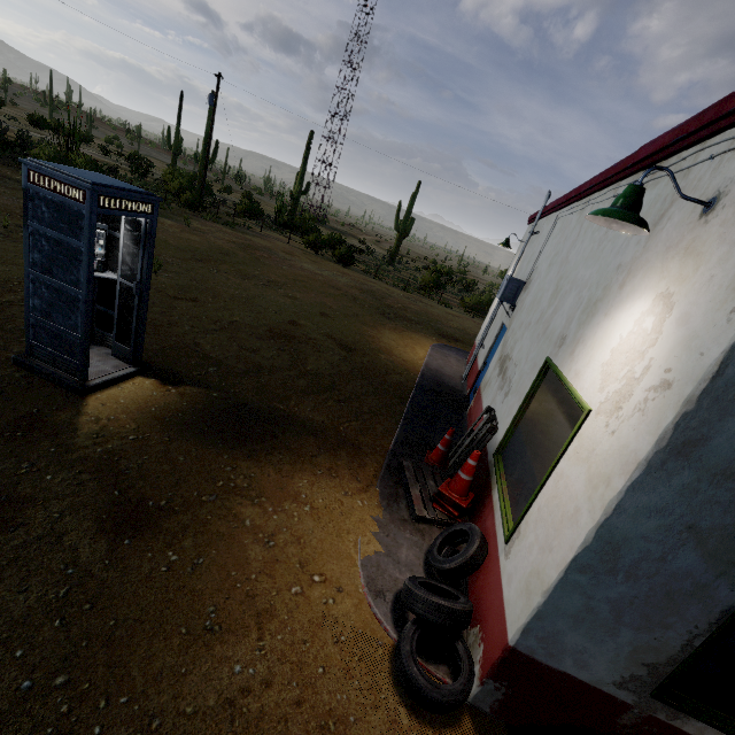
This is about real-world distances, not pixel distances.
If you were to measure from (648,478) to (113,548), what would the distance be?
14.0ft

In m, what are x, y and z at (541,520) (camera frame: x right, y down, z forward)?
(1.49, 1.31, 3.15)

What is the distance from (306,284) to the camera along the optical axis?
16062 millimetres

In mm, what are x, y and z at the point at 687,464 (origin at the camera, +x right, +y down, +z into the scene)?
(1887, 572, 2168)

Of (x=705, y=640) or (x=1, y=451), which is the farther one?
(x=1, y=451)

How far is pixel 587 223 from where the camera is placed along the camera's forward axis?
5395 mm

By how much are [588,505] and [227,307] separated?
9.73 m

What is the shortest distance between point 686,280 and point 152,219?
5888mm

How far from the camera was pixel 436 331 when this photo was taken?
16.0 meters

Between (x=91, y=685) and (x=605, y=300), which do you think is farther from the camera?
(x=605, y=300)

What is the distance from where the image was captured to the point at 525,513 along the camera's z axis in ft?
11.4

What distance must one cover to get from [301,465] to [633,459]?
3.88 metres

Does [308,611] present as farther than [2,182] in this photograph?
No

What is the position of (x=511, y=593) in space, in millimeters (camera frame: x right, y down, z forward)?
(1234, 1932, 3146)

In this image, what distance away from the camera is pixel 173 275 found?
1115cm

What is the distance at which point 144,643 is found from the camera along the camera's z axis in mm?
2773

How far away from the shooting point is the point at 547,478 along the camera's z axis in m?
3.33

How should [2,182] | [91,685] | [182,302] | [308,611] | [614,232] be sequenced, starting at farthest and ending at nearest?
1. [2,182]
2. [182,302]
3. [614,232]
4. [308,611]
5. [91,685]

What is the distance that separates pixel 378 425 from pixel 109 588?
463 centimetres

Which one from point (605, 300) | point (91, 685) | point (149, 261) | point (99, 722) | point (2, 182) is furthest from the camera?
point (2, 182)

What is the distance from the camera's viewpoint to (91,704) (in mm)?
2393

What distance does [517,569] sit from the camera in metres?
3.22

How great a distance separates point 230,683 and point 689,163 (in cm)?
556
